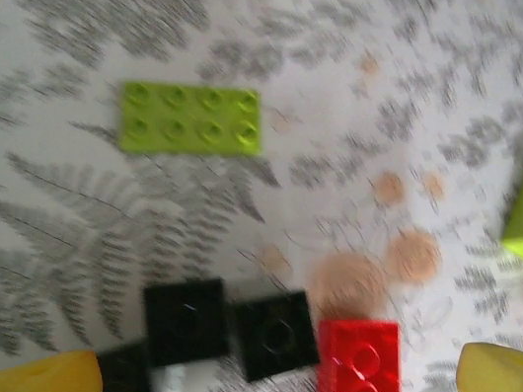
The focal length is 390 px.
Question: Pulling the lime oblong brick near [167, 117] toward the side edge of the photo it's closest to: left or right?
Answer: left

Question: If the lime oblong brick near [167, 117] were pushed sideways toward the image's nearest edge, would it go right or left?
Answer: left

